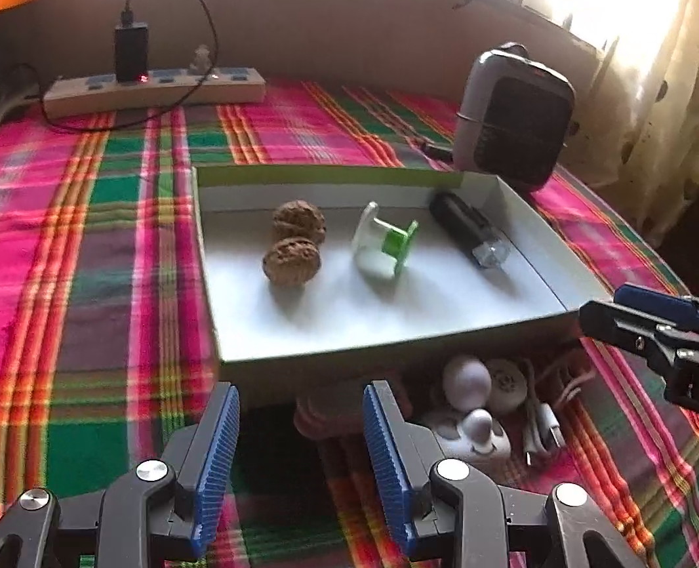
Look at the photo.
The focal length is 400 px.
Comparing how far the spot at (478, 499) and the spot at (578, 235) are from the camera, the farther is the spot at (578, 235).
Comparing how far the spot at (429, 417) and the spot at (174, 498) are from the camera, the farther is the spot at (429, 417).
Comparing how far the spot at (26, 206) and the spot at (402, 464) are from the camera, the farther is the spot at (26, 206).
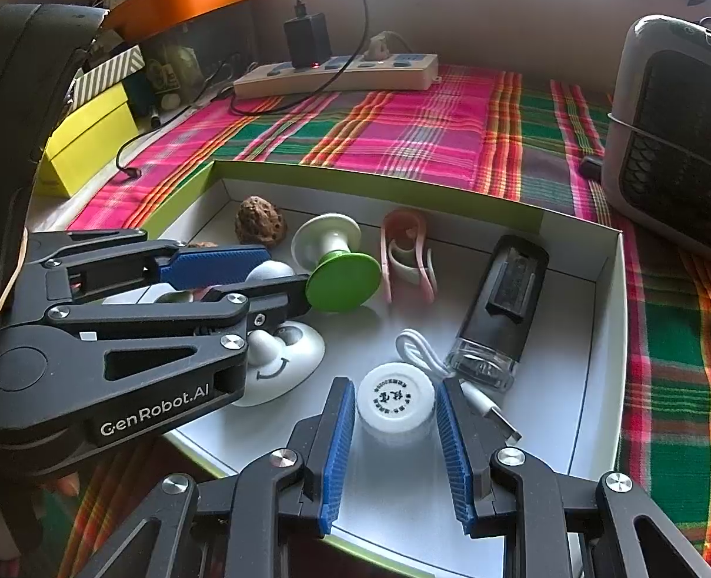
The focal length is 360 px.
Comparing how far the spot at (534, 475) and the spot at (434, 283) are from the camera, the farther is the spot at (434, 283).
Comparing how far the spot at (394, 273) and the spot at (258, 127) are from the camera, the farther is the spot at (258, 127).
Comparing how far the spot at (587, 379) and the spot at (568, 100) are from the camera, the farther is the spot at (568, 100).
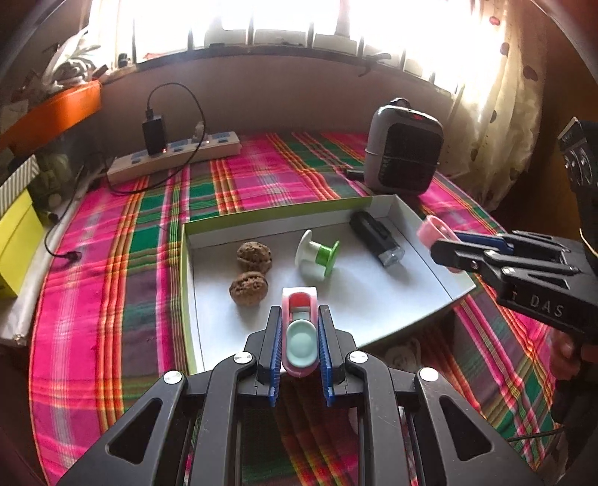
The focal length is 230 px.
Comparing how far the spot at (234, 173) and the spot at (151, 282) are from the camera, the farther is the spot at (234, 173).
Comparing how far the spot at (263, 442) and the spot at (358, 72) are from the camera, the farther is the spot at (358, 72).
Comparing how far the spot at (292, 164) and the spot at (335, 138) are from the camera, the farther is the spot at (335, 138).
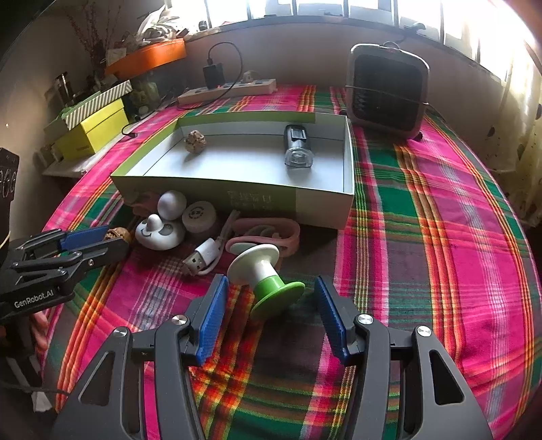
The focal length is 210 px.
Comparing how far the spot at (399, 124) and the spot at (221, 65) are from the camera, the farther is the spot at (221, 65).
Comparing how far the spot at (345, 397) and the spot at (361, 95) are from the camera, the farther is the spot at (361, 95).
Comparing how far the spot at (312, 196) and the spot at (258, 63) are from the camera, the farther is the spot at (258, 63).
